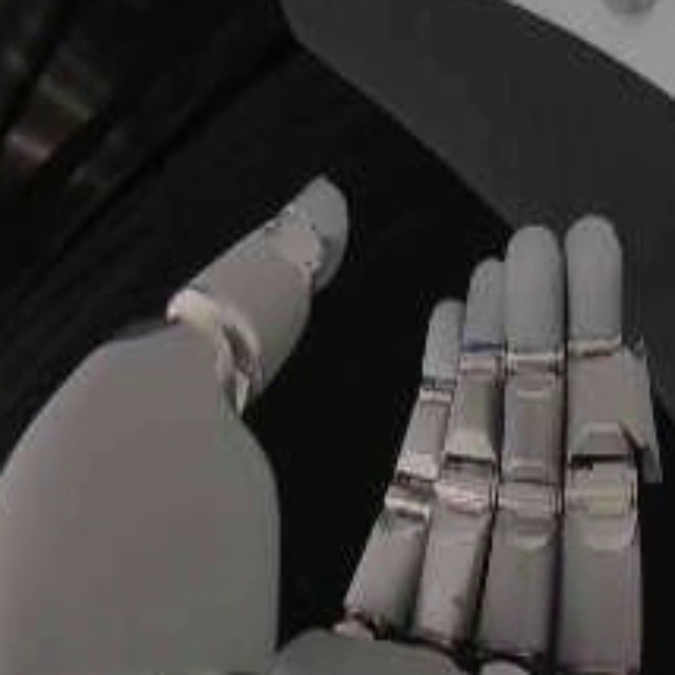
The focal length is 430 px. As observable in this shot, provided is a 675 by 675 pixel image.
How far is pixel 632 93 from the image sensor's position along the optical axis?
172 mm

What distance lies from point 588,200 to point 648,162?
63 mm

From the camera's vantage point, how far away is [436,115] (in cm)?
37.8

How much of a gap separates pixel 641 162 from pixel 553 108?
0.213 ft

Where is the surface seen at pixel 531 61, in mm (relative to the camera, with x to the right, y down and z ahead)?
(116, -134, 229)

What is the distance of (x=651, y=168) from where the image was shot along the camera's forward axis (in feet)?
0.60

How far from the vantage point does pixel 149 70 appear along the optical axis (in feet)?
4.87

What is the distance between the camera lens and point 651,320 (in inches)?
9.21

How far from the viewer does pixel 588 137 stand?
0.716 ft

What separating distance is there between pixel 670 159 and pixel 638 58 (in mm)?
42

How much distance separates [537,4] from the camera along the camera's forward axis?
195 millimetres

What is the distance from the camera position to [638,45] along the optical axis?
0.492ft

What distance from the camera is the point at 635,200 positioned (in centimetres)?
20.5

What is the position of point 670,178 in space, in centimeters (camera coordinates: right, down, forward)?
(16.3, -6.6, 17.3)

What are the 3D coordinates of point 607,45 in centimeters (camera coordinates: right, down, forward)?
(12.7, -11.3, 16.8)

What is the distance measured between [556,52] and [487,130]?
0.11 metres
